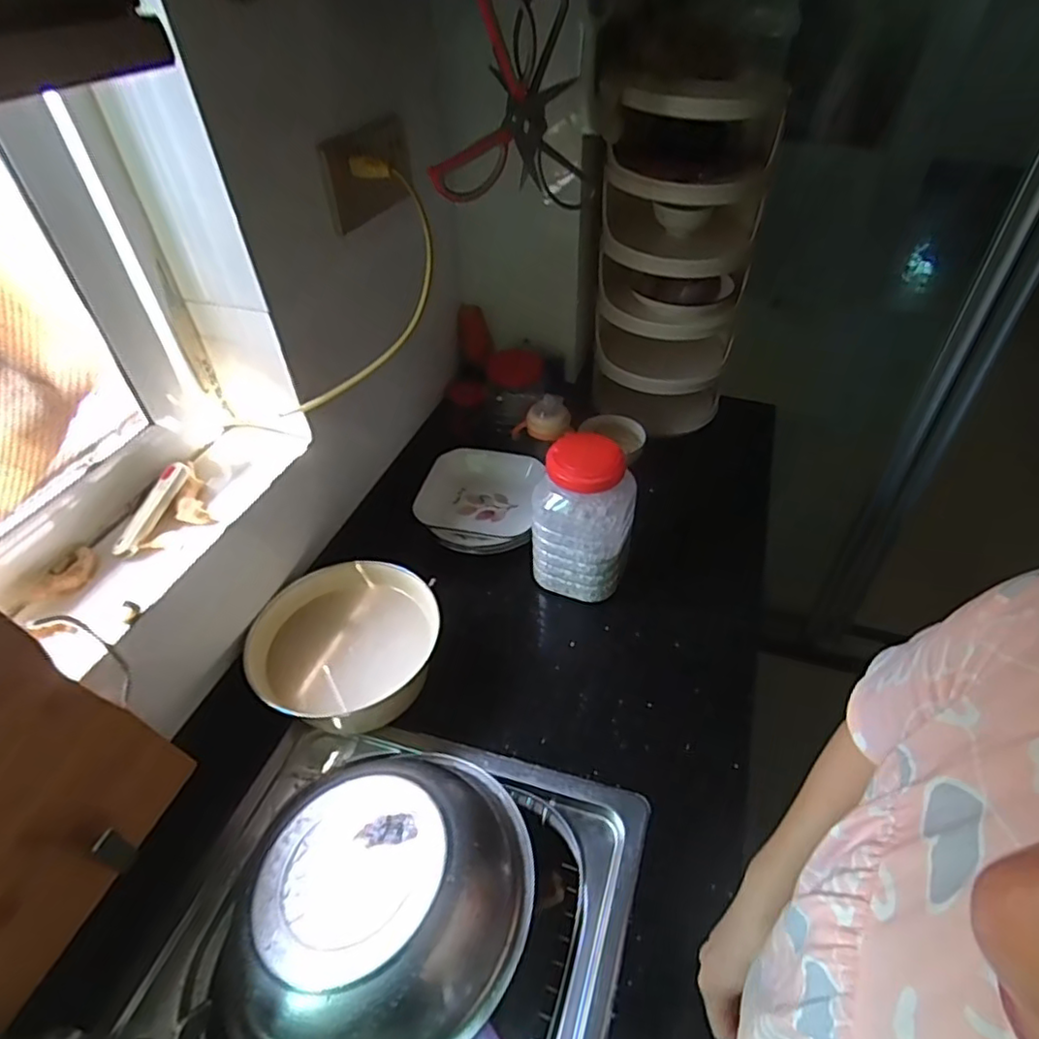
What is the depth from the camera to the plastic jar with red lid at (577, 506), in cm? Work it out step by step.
Edges: (598, 433), (565, 597)
Real size parallel to the image plane ≈ 21.7 cm
Size in pixels = √((598 - 565)² + (597 - 433)²) = 167 px
Focal length ≈ 620 px
Distance = focal length × real size / size in pixels = 620 × 21.7 / 167 = 80.6 cm
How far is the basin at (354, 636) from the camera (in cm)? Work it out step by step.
Edges: (243, 649), (434, 649)
Real size parallel to the image plane ≈ 22.4 cm
Size in pixels = 434 - 243 = 191 px
Distance = focal length × real size / size in pixels = 620 × 22.4 / 191 = 72.7 cm
